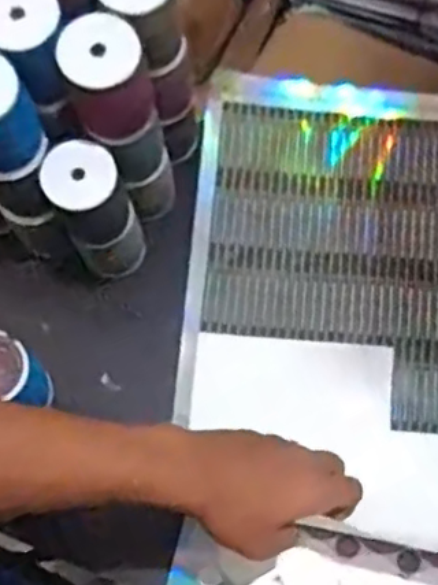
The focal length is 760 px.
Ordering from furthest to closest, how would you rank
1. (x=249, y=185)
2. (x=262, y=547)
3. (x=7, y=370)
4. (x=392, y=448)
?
(x=249, y=185)
(x=392, y=448)
(x=7, y=370)
(x=262, y=547)

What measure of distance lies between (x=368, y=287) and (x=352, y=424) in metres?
0.125

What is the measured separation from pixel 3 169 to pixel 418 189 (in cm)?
36.0

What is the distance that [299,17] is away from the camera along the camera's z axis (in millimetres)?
1236

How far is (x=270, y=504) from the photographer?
47.6 cm

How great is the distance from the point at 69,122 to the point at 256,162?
0.589ft

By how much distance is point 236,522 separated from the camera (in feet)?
1.527

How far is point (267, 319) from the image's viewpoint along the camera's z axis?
681 millimetres

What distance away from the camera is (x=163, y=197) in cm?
73.7

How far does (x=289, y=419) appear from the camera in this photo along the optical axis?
0.652 m

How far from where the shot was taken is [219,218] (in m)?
0.716

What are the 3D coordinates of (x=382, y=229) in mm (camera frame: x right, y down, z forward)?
(149, -54, 705)

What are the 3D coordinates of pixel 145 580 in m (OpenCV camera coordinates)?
(-0.062, 0.238, 0.609)

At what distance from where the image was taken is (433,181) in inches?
28.39

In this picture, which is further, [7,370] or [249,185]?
[249,185]

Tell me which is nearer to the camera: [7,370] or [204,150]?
[7,370]

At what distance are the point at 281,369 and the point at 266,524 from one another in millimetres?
204

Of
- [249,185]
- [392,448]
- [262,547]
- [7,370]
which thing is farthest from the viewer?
[249,185]

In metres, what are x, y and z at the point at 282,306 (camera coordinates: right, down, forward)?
(0.058, 0.014, 0.686)

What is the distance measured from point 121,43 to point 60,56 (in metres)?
0.041

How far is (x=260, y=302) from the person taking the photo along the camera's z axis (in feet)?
2.260

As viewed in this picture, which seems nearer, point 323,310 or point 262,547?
point 262,547

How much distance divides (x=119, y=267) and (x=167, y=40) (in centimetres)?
20.4
